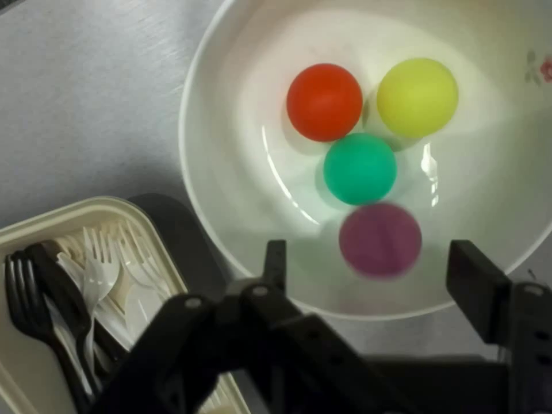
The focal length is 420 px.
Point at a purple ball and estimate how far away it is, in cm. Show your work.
Position in the image: (380, 240)
Edges: (339, 240), (421, 240)
Apparent span = 421 − 339 = 82 px
Actual span ≈ 4.4 cm
Distance = focal length × actual span ÷ apparent span = 420 × 4.4 ÷ 82 = 22.5 cm
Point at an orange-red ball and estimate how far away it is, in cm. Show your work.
Position in the image: (324, 94)
Edges: (307, 68), (342, 137)
Apparent span = √((342 − 307)² + (137 − 68)²) = 77 px
Actual span ≈ 3.8 cm
Distance = focal length × actual span ÷ apparent span = 420 × 3.8 ÷ 77 = 20.7 cm
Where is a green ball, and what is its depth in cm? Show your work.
Position in the image: (360, 165)
Edges: (324, 169), (396, 169)
Apparent span = 396 − 324 = 72 px
Actual span ≈ 3.8 cm
Distance = focal length × actual span ÷ apparent span = 420 × 3.8 ÷ 72 = 22.2 cm
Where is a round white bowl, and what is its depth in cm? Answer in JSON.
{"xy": [490, 173], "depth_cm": 22.9}
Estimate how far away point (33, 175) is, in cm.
27.9
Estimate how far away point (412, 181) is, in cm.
25.2
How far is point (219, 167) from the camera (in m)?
0.217
